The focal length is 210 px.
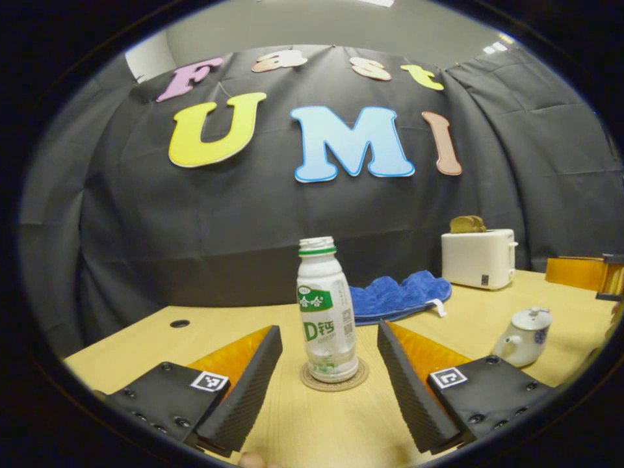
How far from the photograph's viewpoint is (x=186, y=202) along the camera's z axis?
1.777ft

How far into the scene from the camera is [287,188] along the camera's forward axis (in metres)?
0.565

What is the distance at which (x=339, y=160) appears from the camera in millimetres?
572

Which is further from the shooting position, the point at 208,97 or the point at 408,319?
the point at 208,97

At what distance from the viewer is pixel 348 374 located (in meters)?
0.184

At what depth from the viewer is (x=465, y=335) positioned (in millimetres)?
222

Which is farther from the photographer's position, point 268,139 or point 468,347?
point 268,139

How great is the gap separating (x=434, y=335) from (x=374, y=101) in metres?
0.810

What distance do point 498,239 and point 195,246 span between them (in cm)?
81.0

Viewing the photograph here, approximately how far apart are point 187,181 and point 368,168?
554 millimetres

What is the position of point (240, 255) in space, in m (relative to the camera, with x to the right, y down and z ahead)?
(-0.199, 0.066, 0.554)

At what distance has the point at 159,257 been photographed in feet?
1.752

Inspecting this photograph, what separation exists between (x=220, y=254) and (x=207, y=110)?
58.2 centimetres

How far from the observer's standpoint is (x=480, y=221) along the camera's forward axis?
446mm

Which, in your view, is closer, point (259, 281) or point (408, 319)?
point (408, 319)

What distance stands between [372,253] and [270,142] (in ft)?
1.587

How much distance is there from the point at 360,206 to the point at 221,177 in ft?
1.378

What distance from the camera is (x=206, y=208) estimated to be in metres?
0.551

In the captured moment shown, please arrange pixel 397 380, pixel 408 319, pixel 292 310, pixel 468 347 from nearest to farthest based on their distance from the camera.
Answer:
pixel 397 380 → pixel 468 347 → pixel 408 319 → pixel 292 310

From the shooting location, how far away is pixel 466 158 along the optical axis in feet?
1.895

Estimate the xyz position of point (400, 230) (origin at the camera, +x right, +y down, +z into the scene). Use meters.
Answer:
(0.253, -0.013, 0.561)

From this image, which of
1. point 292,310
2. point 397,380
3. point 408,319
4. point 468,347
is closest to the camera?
point 397,380

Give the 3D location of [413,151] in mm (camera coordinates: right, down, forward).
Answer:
(329, -311, 576)
